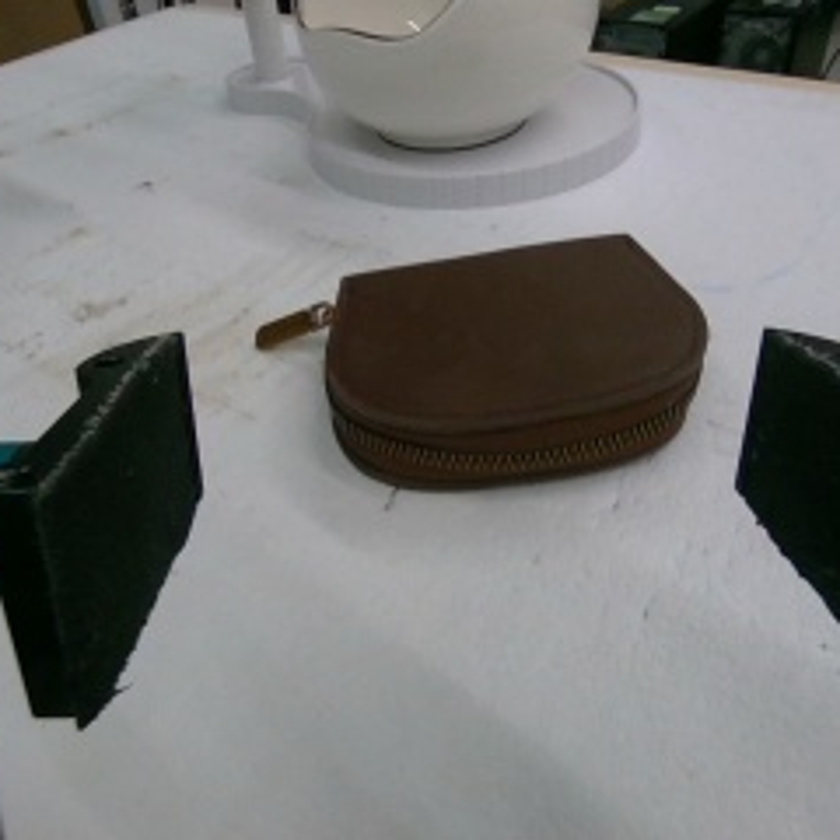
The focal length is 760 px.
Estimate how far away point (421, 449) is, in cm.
19.9
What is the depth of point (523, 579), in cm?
18.4
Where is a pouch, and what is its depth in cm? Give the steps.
Position in the image: (516, 358)
Endpoints: (328, 394), (705, 335)
Apparent span = √((705 - 328)² + (394 - 335)²) = 382 px
Real span ≈ 10.3 cm
Distance from the camera = focal length × real span / apparent span = 760 × 10.3 / 382 = 20.5 cm
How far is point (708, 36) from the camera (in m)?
1.556
